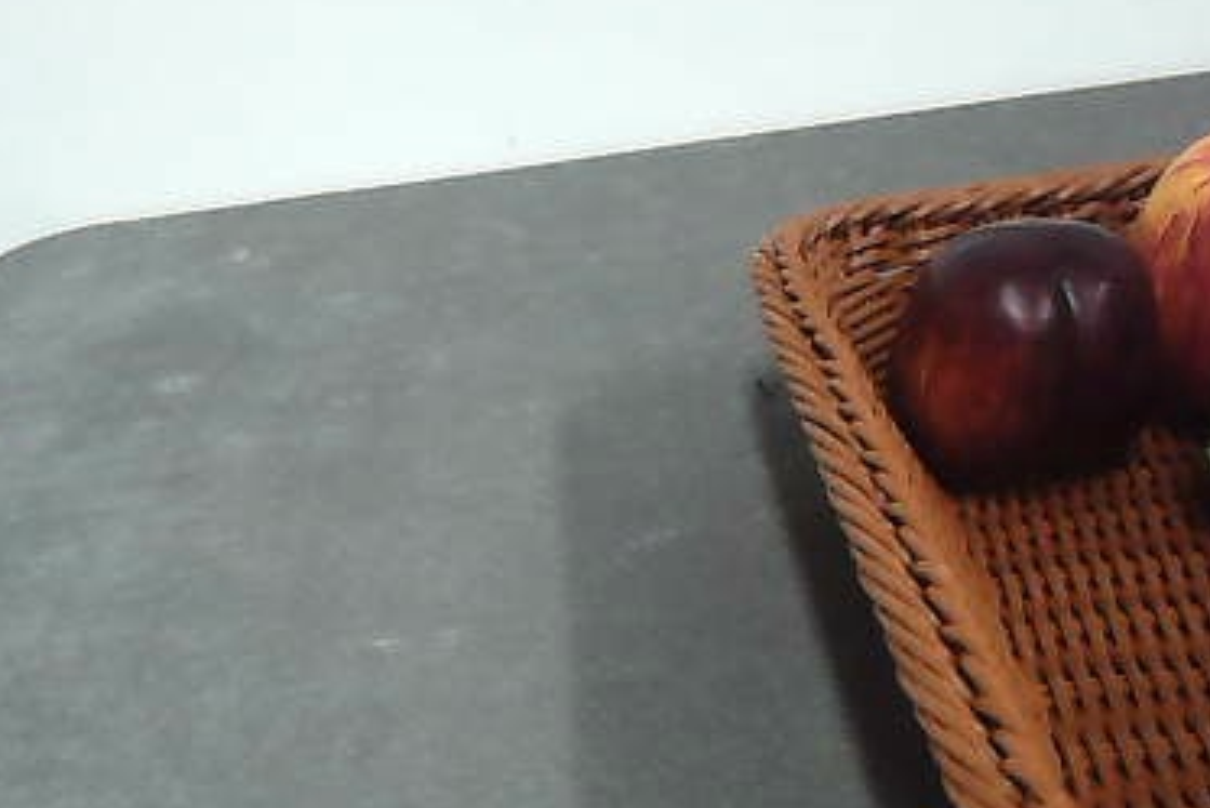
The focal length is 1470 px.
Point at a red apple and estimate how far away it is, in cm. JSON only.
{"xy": [1023, 352], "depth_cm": 34.2}
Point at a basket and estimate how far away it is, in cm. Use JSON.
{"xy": [1107, 660], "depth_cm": 31.1}
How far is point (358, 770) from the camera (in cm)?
33.9
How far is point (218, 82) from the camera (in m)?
0.70
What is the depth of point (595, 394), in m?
0.49
